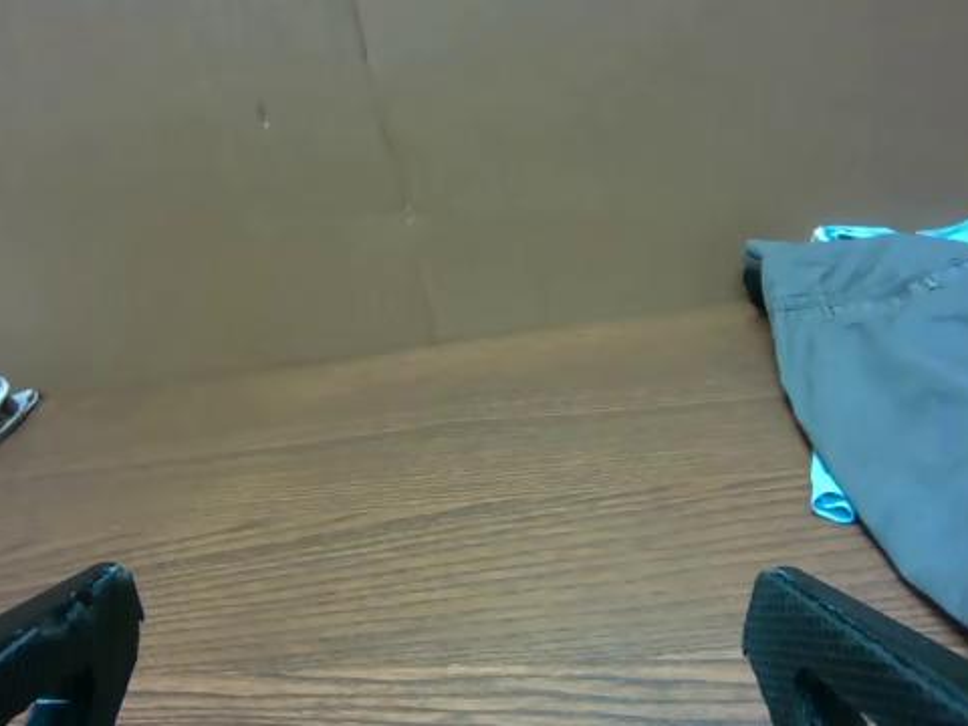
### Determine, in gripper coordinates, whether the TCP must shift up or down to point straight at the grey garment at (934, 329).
down

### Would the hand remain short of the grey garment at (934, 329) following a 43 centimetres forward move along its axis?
no

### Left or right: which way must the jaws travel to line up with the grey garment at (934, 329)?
right

